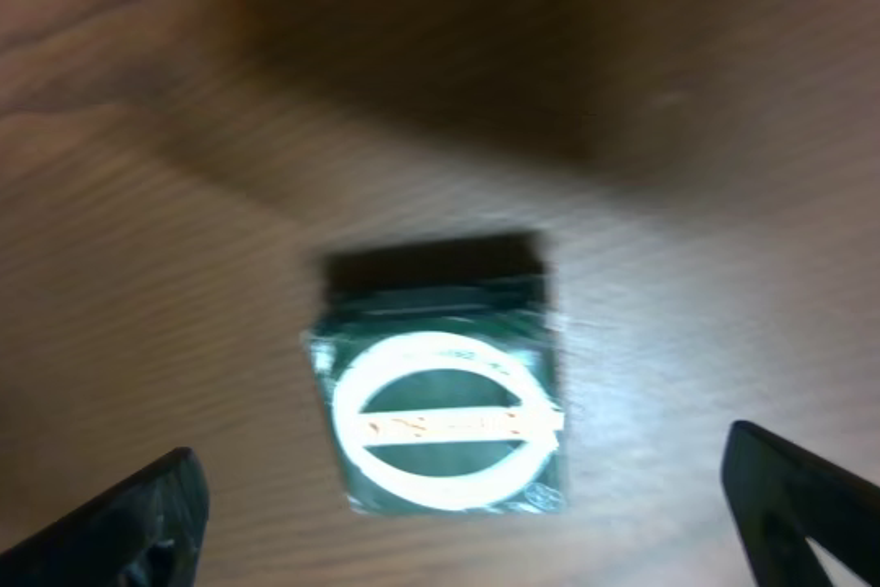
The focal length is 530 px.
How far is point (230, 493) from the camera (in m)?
0.193
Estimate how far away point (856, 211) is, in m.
0.133
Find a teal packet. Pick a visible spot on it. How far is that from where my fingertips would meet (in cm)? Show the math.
Where the fingertips would meet: at (448, 485), depth ≈ 9.5 cm
Teal packet: at (431, 353), depth ≈ 13.2 cm
Ahead = object depth - fingertip depth = 13.2 - 9.5 = 3.7 cm
Right of the fingertips ≈ -0.5 cm
Down from the fingertips ≈ -1.9 cm
Straight-line distance = √(ahead² + right² + down²) = √(3.7² + (-0.5)² + (-1.9)²) = 4.2 cm
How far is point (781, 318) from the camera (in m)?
0.145
